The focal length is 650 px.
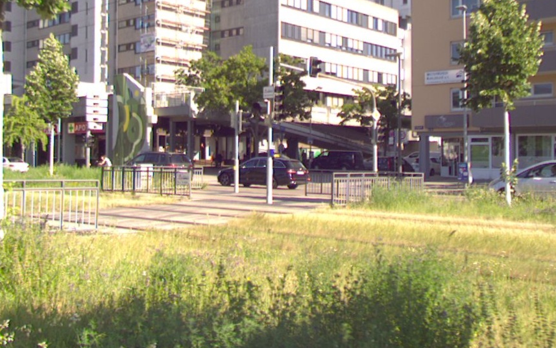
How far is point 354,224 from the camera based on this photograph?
12364 mm

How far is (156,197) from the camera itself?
20242mm

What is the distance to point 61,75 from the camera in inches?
1139

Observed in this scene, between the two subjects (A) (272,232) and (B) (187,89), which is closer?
(A) (272,232)

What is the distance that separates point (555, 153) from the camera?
35743 mm

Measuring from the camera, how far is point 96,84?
247 feet

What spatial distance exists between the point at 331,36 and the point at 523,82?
62139 mm

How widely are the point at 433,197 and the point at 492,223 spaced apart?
475 centimetres

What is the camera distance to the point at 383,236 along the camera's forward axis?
1136cm

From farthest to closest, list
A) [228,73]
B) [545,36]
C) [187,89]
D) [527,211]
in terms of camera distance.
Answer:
[187,89], [228,73], [545,36], [527,211]

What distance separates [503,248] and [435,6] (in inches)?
1268

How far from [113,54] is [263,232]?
6956 cm

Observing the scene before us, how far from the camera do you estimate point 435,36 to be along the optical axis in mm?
39623

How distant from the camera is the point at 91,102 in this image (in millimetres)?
48625

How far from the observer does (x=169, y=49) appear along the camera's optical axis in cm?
7297

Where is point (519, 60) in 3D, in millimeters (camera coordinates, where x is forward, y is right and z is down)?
(16440, 6091, -2797)

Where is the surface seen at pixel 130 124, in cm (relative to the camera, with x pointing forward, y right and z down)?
(5435, -1261, -405)

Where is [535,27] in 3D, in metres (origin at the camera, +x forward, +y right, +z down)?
(17.15, 6.80, -3.77)

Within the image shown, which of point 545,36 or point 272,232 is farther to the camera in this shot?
point 545,36

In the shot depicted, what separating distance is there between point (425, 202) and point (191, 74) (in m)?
47.6

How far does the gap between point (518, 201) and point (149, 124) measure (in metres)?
39.4

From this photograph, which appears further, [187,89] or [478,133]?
[187,89]

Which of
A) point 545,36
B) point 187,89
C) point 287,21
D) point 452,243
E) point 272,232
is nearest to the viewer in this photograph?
point 452,243
